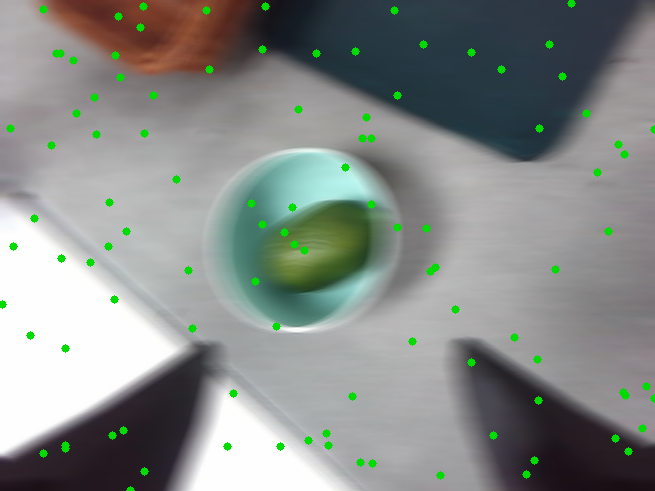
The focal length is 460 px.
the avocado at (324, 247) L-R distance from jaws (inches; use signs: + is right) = -0.3
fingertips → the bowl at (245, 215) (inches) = 8.6
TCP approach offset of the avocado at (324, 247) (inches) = 6.6
